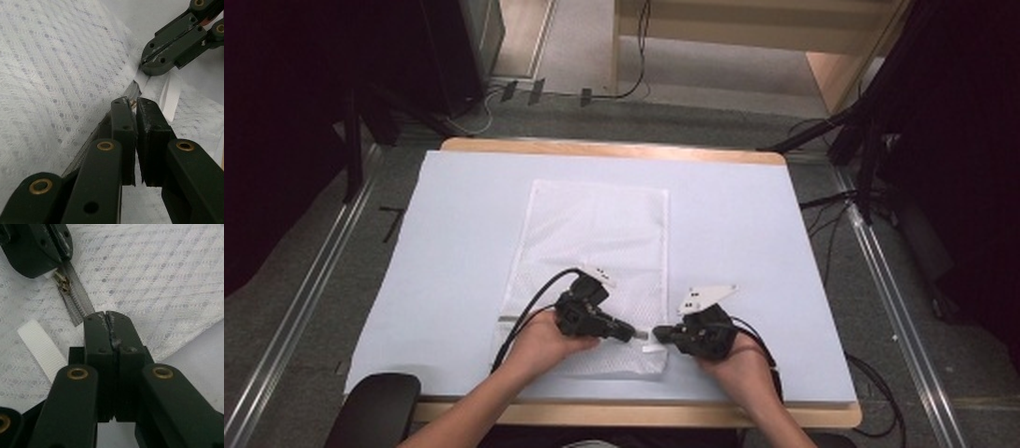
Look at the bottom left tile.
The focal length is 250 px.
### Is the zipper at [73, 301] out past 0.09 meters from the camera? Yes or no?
yes

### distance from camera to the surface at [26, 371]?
about 0.100 meters

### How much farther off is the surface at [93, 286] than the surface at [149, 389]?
about 0.064 meters

